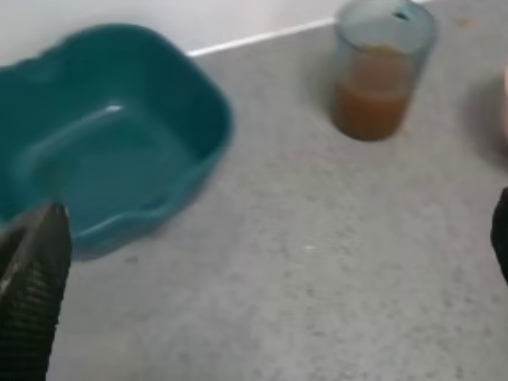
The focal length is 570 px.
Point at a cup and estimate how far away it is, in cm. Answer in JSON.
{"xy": [381, 64], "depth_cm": 46.3}
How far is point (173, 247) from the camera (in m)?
0.491
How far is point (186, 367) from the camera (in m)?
0.432
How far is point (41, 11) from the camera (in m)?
0.540
